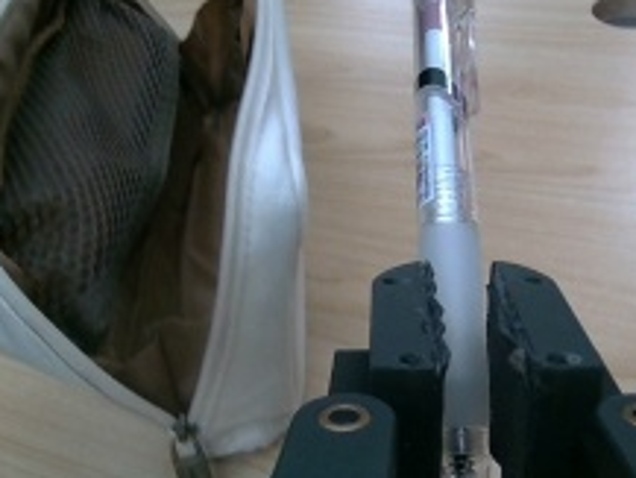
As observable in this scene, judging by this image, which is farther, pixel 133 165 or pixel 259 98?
pixel 133 165

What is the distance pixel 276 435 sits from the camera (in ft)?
0.678

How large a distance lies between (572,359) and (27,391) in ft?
0.765

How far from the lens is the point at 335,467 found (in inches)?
2.41

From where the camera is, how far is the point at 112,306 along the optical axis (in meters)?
0.194

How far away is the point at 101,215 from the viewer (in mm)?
202

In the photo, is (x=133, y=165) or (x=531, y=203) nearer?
(x=133, y=165)

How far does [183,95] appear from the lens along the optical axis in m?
0.329

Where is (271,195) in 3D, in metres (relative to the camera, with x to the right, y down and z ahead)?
(-0.010, -0.010, 0.153)

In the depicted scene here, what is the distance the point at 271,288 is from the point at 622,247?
15.6 centimetres

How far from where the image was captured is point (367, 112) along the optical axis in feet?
1.141

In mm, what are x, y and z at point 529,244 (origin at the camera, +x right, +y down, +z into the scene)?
(88, 2, 255)

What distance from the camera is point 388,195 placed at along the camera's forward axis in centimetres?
29.5

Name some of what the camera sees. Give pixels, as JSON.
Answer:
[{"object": "pen", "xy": [441, 148]}]

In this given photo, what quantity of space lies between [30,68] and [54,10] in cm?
4.2

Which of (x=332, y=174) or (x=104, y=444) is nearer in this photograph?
(x=104, y=444)

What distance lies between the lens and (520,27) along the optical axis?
387mm
